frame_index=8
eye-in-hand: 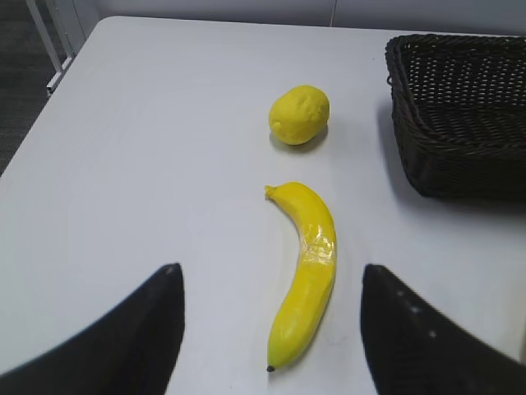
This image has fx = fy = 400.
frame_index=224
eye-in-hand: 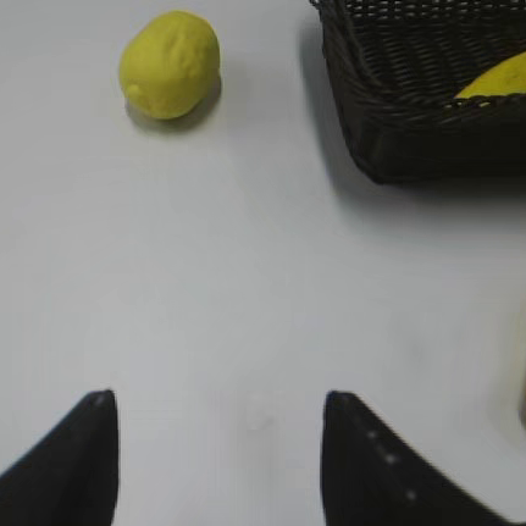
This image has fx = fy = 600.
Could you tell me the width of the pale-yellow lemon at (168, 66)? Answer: Around 7.3 cm
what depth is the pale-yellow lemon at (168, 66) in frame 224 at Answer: Around 38.4 cm
